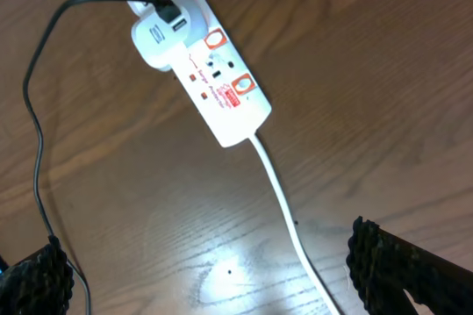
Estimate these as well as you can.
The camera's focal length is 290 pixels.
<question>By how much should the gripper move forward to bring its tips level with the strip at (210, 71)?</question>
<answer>22.6cm</answer>
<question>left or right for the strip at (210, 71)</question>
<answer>right</answer>
